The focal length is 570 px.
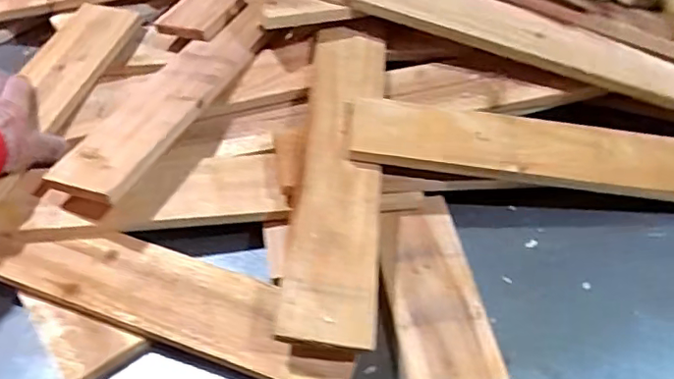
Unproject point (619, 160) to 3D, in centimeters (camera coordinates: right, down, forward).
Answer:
(28.3, -2.9, 56.9)

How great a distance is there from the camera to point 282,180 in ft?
1.875

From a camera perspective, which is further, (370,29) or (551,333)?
(370,29)

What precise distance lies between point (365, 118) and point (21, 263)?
0.355 meters

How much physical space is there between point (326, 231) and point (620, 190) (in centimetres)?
29.4

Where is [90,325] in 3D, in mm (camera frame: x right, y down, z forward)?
(-216, 120, 500)

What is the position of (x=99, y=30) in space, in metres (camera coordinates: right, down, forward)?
(-0.302, -0.202, 0.723)

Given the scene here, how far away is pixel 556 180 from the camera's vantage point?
0.557 m

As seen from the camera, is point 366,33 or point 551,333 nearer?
point 551,333

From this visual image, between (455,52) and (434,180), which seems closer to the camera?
(434,180)

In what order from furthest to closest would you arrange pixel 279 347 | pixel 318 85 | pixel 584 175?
pixel 318 85 → pixel 584 175 → pixel 279 347

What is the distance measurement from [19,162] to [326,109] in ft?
1.012

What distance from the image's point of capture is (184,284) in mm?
517

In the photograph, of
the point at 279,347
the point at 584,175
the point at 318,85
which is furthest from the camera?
the point at 318,85

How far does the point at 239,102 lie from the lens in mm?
653

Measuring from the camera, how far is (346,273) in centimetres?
47.9

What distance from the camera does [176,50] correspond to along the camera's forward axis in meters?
0.718

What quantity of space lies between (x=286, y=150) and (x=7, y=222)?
0.276m

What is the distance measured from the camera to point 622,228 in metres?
0.575

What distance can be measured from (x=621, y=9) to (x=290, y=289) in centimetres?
48.2

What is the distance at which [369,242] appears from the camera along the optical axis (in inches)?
19.67

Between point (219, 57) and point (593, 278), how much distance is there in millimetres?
471

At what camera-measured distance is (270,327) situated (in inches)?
19.14
